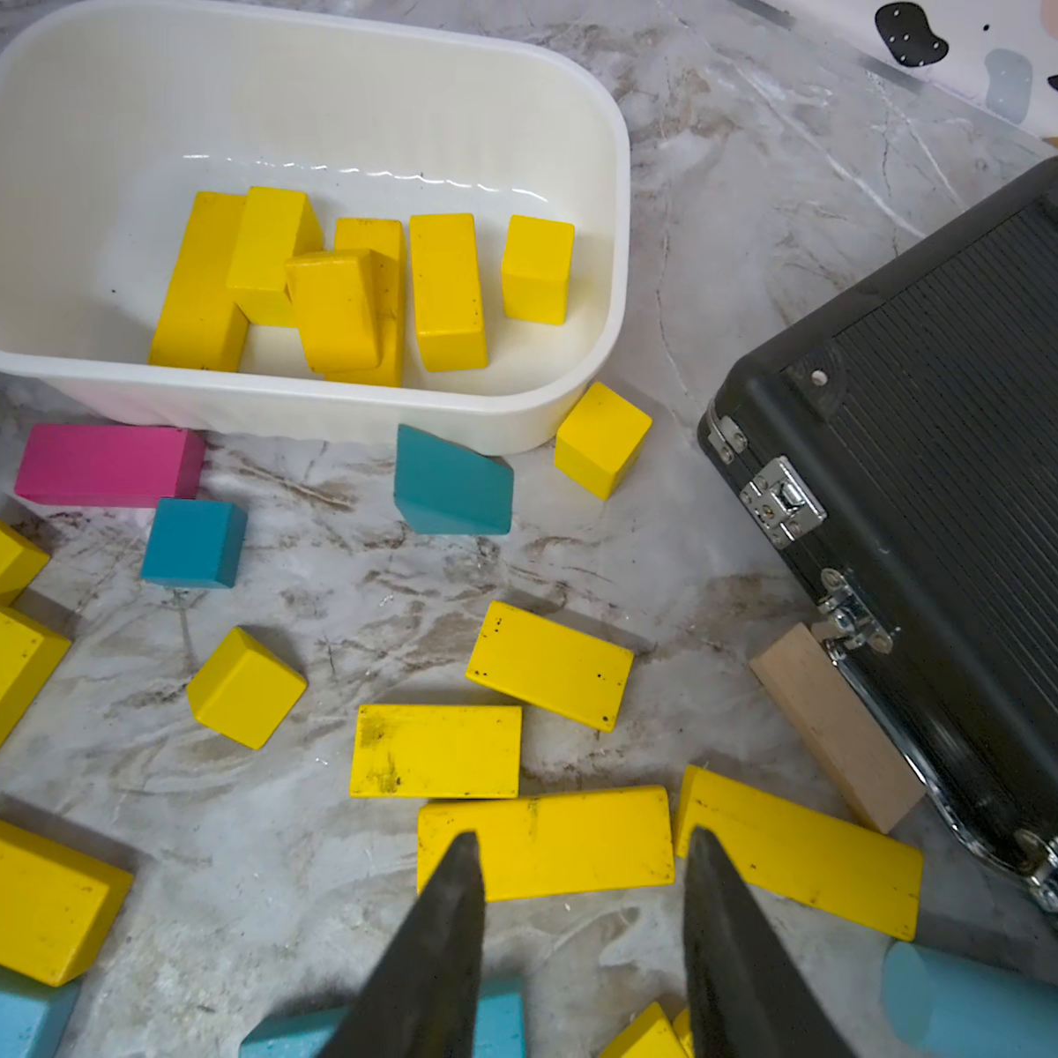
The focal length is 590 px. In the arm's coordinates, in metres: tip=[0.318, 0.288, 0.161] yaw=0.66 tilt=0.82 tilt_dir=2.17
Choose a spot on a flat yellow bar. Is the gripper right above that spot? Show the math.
Flat yellow bar: pixel (547, 838)
Spot straight below the gripper: (566, 808)
Gap right in the picture ≈ -0.007 m
Gap up in the picture ≈ -0.009 m
Picture right, in the arm's axes = (cos(yaw), sin(yaw)) = (cos(0.66), sin(0.66)) = (0.790, 0.613)
Picture up, in the arm's axes = (-sin(yaw), cos(yaw)) = (-0.613, 0.790)
Move = gap right × picture right + gap up × picture up = -0.007 × (0.790, 0.613) + (-0.009) × (-0.613, 0.790) = (0.000, -0.011) m
Target = tip + move = (0.318, 0.288) + (0.000, -0.011) = (0.318, 0.277) m
Length of the move = √(0.000² + (-0.011)²) = 0.011 m
Lined up (within 0.02 m)? 0.011 < 0.02, so yes
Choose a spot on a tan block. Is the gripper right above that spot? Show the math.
Tan block: pixel (832, 724)
Spot straight below the gripper: (566, 808)
Gap right in the picture ≈ 0.104 m
Gap up in the picture ≈ 0.028 m
Picture right, in the arm's axes = (cos(yaw), sin(yaw)) = (cos(0.66), sin(0.66)) = (0.790, 0.613)
Picture up, in the arm's axes = (-sin(yaw), cos(yaw)) = (-0.613, 0.790)
Move = gap right × picture right + gap up × picture up = 0.104 × (0.790, 0.613) + 0.028 × (-0.613, 0.790) = (0.065, 0.086) m
Target = tip + move = (0.318, 0.288) + (0.065, 0.086) = (0.383, 0.374) m
Length of the move = √(0.065² + 0.086²) = 0.108 m
Lined up (within 0.02 m)? 0.108 ≥ 0.02, so no
